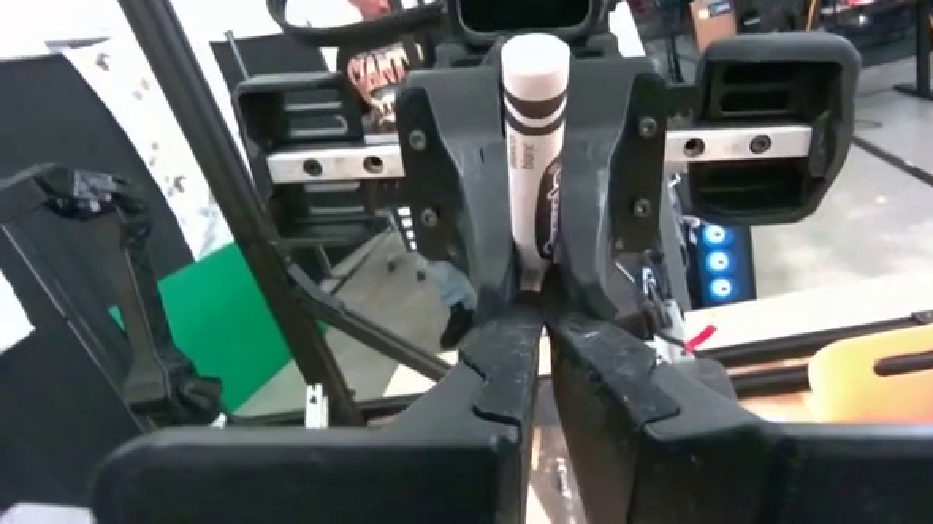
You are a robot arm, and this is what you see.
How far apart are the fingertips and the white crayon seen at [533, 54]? The fingertips are 56 mm from the white crayon seen at [533, 54].
